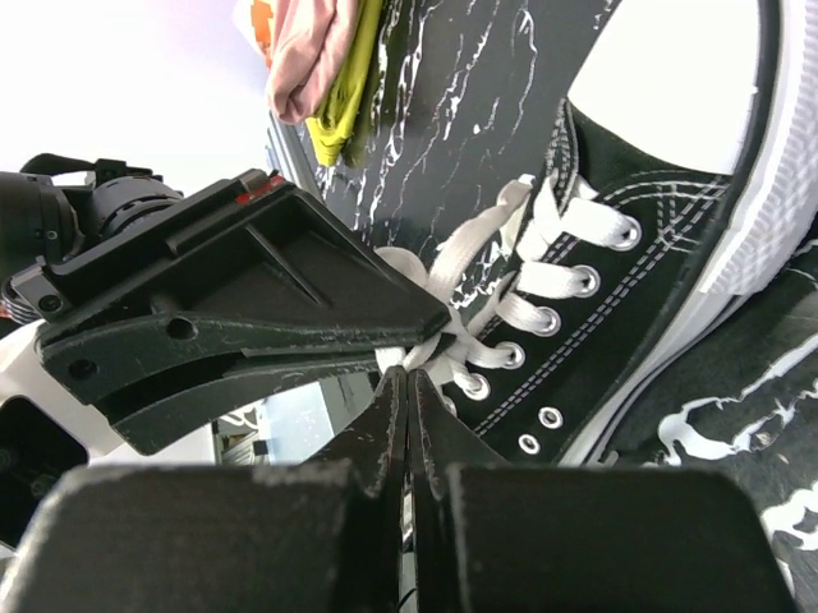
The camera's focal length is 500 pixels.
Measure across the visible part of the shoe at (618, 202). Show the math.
True size: about 7.8 cm
Opposite edges: (552, 138), (731, 312)
Apparent size = sqrt((731 - 552)^2 + (312 - 138)^2) = 250 px
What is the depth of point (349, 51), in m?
0.405
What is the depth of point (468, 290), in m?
0.293
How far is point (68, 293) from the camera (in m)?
0.154
